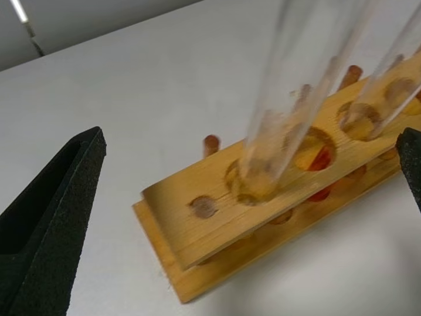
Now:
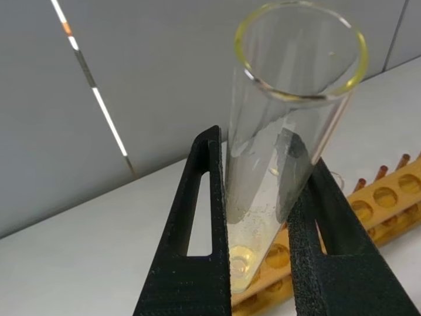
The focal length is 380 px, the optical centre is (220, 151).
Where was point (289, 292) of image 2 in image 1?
[301, 227]
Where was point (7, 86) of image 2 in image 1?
out of view
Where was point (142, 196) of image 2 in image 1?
[44, 84]
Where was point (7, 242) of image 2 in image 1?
out of view
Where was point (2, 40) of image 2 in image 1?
out of view
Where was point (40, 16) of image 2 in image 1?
out of view
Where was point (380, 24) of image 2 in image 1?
out of view
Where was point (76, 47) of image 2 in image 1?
out of view
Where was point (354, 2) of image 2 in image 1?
out of view
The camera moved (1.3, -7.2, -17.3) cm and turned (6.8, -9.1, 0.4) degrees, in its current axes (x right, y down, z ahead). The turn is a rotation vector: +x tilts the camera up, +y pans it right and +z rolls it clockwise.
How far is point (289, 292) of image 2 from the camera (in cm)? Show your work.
In image 1: (301, 227)
Lens distortion: small
With the camera's turn undone = (301, 227) rotated by (-6.8, 9.1, -0.4) degrees = (372, 280)
Shift in x = 372 - 289 = 83 px
Pixels from centre = 372 - 220 = 152 px
Depth = (focal length * move right - pixels from centre * move ahead) / shift = (380 * 1.3 - 152 * (-17.3)) / 83 = (494 - (-2629.6)) / 83 = 3123.6 / 83 = 37.6 cm
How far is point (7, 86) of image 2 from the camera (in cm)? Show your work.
In image 1: out of view, so can't triangulate
Depth by eye ≈ 34.0 cm
